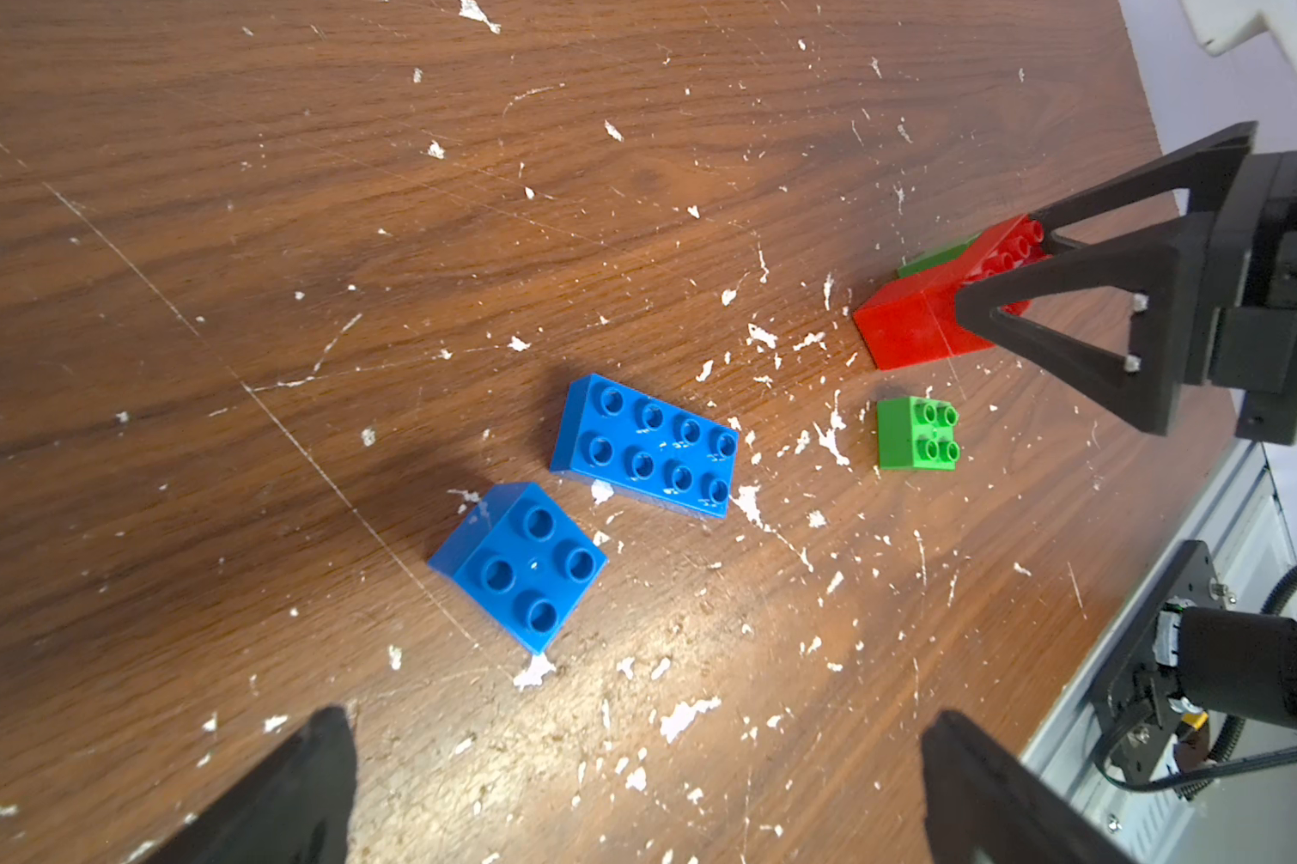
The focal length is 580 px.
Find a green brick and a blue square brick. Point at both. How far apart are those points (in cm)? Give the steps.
Green brick: at (915, 422), depth ~ 27.5 cm
Blue square brick: at (520, 555), depth ~ 15.3 cm
Difference across the image ~ 16.6 cm
Depth difference = 27.5 - 15.3 = 12.2 cm
Distance = sqrt(difference across the image**2 + depth difference**2) = sqrt(16.6**2 + 12.2**2) = 20.6 cm
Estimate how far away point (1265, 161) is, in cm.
19.9
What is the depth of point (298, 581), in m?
0.16
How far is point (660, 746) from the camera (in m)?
0.21
